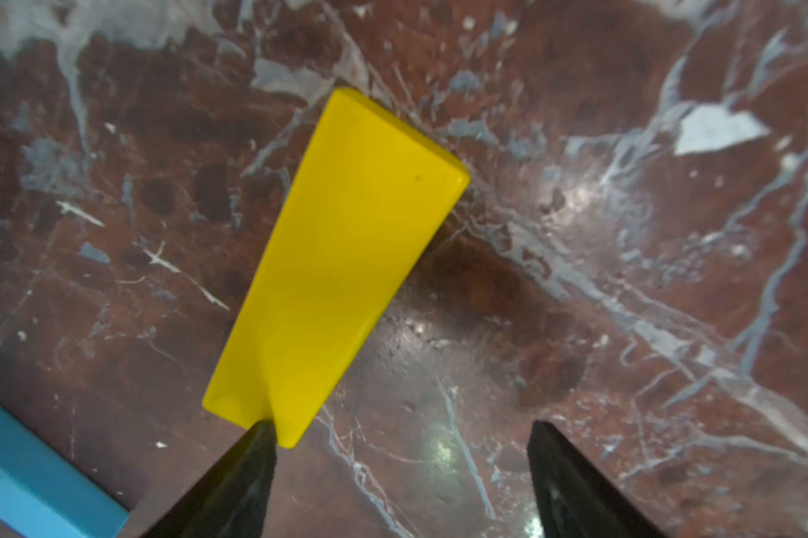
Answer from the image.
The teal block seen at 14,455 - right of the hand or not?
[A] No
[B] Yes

A

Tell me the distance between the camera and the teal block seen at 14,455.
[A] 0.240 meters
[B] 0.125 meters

B

